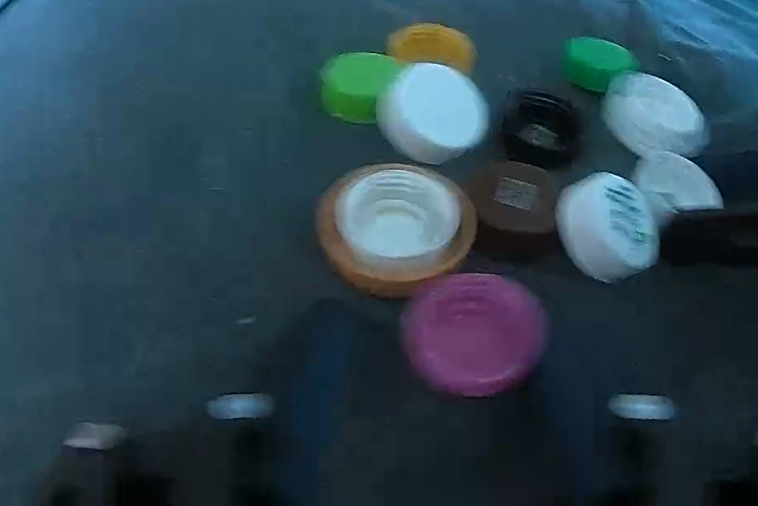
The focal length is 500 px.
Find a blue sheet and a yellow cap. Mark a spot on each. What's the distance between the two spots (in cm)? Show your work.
Blue sheet: at (107, 190), depth ≈ 13.7 cm
Yellow cap: at (420, 43), depth ≈ 18.4 cm
Offset across the image ≈ 11.4 cm
Depth offset = 18.4 − 13.7 = 4.7 cm
Distance = √(offset across the image² + depth offset²) = √(11.4² + 4.7²) = 12.3 cm
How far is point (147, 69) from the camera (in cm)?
17.2
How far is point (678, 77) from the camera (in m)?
0.206
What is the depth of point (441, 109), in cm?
15.1
